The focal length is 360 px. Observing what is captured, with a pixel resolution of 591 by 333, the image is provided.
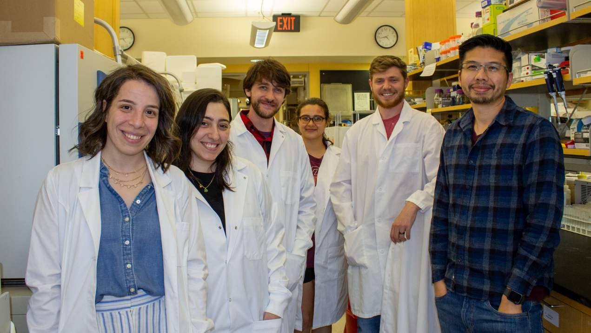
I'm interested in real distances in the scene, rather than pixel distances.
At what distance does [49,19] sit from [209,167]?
2.90 ft

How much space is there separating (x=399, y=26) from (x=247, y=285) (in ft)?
20.2

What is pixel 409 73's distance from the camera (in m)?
3.36

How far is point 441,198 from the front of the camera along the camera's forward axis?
1.49 meters

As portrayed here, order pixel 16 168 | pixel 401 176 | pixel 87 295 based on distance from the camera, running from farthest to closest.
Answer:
pixel 401 176, pixel 16 168, pixel 87 295

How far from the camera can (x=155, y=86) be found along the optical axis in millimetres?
1199

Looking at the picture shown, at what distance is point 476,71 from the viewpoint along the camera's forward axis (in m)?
1.39

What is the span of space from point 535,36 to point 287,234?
169cm

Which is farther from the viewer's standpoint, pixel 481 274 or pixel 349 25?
pixel 349 25

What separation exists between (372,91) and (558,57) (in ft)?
2.99

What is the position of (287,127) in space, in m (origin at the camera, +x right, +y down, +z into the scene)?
(-0.05, -0.23, 2.15)

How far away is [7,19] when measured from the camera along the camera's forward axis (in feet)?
4.86

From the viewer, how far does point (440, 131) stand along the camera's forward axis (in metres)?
1.92

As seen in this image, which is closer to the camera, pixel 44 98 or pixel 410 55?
pixel 44 98

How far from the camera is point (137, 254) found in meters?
1.09

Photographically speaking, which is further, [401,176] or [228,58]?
[228,58]

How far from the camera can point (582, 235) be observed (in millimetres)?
1917

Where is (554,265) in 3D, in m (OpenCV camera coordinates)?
(1.14, 0.43, 1.59)

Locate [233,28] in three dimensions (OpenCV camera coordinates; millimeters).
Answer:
(-1074, -2372, 6246)

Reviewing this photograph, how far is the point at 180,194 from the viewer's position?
1.23m

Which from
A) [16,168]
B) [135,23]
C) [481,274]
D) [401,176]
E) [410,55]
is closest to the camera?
[481,274]

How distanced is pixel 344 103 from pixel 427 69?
4.10 m

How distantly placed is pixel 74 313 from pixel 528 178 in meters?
1.44
